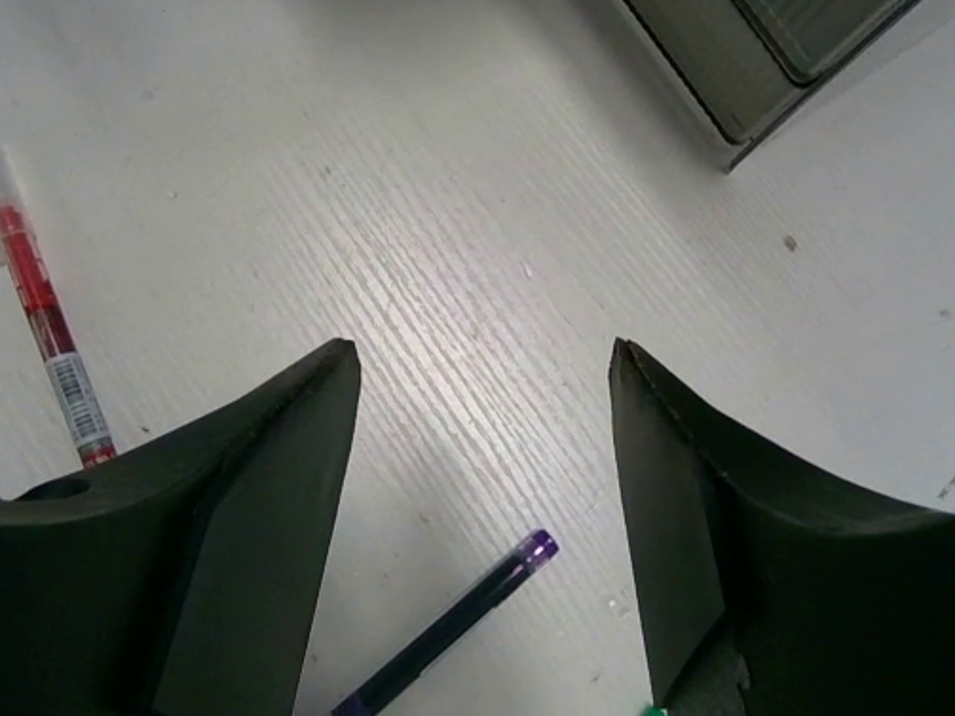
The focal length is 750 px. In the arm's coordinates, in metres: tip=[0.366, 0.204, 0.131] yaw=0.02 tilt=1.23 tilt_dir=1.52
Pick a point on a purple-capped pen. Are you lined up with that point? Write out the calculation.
Purple-capped pen: pixel (390, 682)
Where the gripper would land, going straight down: (429, 433)
Offset right in the image ≈ -0.009 m
Offset up in the image ≈ -0.077 m
Image right, in the arm's axes = (cos(yaw), sin(yaw)) = (cos(0.02), sin(0.02)) = (1.000, 0.020)
Image up, in the arm's axes = (-sin(yaw), cos(yaw)) = (-0.020, 1.000)
Move = offset right × image right + offset up × image up = -0.009 × (1.000, 0.020) + (-0.077) × (-0.020, 1.000) = (-0.007, -0.077) m
Goal = tip + move = (0.366, 0.204) + (-0.007, -0.077) = (0.359, 0.127) m
Length of the move = √((-0.007)² + (-0.077)²) = 0.077 m
Lined up (within 0.02 m)? 0.077 ≥ 0.02, so no
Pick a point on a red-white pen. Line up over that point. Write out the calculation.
Red-white pen: pixel (10, 242)
Where the gripper would land, going straight down: (429, 433)
Offset right in the image ≈ -0.141 m
Offset up in the image ≈ 0.057 m
Image right, in the arm's axes = (cos(yaw), sin(yaw)) = (cos(0.02), sin(0.02)) = (1.000, 0.020)
Image up, in the arm's axes = (-sin(yaw), cos(yaw)) = (-0.020, 1.000)
Move = offset right × image right + offset up × image up = -0.141 × (1.000, 0.020) + 0.057 × (-0.020, 1.000) = (-0.142, 0.054) m
Goal = tip + move = (0.366, 0.204) + (-0.142, 0.054) = (0.224, 0.258) m
Length of the move = √((-0.142)² + 0.054²) = 0.152 m
Lined up to begin with (within 0.02 m)? 0.152 ≥ 0.02, so no
